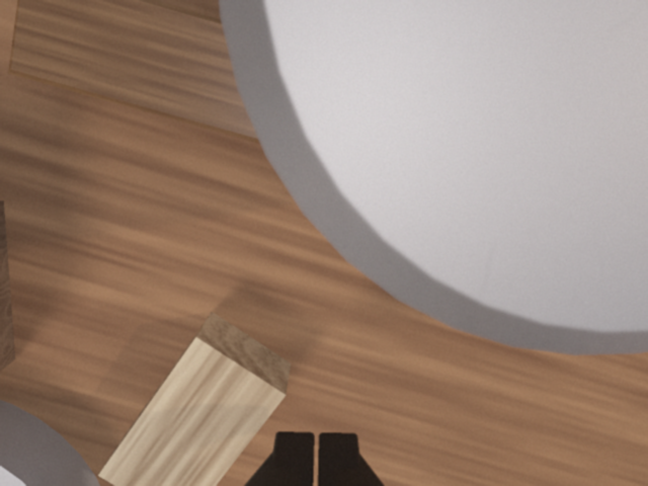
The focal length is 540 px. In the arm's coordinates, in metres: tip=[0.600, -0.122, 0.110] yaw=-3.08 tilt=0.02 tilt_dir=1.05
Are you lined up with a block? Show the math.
Block: at (201, 411)
Going straight down, the gripper lands at: (319, 368)
Error right in the image: about -0.034 m
Error up in the image: about -0.005 m
Image right, in the arm's axes = (cos(yaw), sin(yaw)) = (cos(-3.08), sin(-3.08)) = (-0.998, -0.062)
Image up, in the arm's axes = (-sin(yaw), cos(yaw)) = (0.062, -0.998)
Move = error right * image right + error up * image up = -0.034 * (-0.998, -0.062) + (-0.005) * (0.062, -0.998) = (0.034, 0.007) m
Target = tip + move = (0.600, -0.122) + (0.034, 0.007) = (0.634, -0.115) m
Length of the move = sqrt(0.034^2 + 0.007^2) = 0.035 m
Lined up (within 0.02 m)? 0.035 >= 0.02, so no
